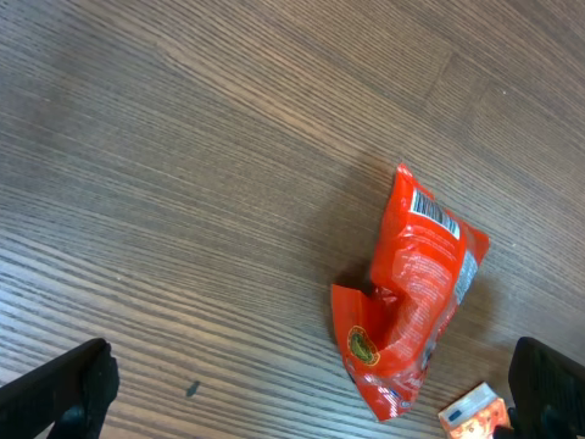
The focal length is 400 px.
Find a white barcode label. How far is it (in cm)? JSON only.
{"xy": [425, 207], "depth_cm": 25.1}
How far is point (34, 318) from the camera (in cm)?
23.1
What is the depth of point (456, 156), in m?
0.29
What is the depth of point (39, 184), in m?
0.22
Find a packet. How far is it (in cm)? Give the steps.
Pixel: (390, 321)
Edges: (354, 382), (439, 206)
Size in the image = √((439 − 354)² + (382 − 206)²) = 195 px
Real size ≈ 13.3 cm
Distance = focal length × real size / size in the image = 400 × 13.3 / 195 = 27.3 cm
